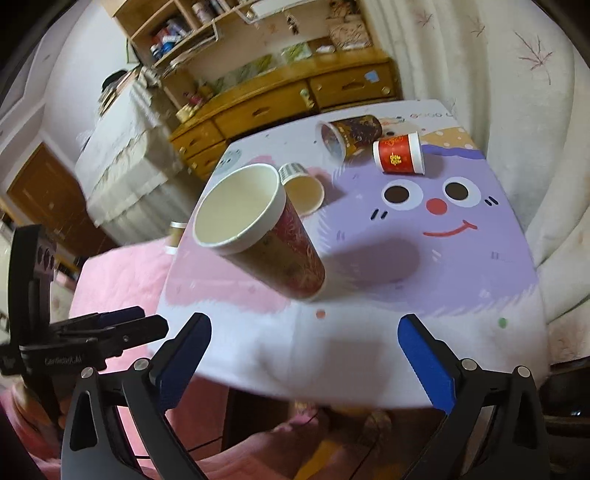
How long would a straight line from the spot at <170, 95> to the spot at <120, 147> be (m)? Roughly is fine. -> ~0.65m
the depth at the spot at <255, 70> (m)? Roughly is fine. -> ~1.51m
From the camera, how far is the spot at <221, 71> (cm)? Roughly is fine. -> ~150cm
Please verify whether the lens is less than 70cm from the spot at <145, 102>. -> Nope
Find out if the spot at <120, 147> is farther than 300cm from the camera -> Nope
